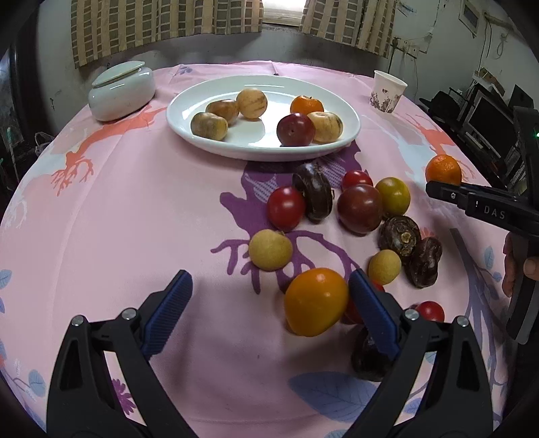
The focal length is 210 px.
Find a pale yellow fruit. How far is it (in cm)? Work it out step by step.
Position in the image: (270, 248)
Edges: (249, 244), (291, 257)
Size in the image = sqrt((291 - 249)**2 + (257 - 244)**2) = 44 px
Physical size ~ 2.9 cm
Distance from the camera = focal length * physical size / size in the image = 210 * 2.9 / 44 = 13.8 cm
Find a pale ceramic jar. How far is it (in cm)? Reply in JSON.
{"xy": [124, 87], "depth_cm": 22.7}
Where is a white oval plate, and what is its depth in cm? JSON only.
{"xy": [257, 148], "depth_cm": 16.5}
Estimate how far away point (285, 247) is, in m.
0.130
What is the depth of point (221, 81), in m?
0.295
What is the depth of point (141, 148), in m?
0.206
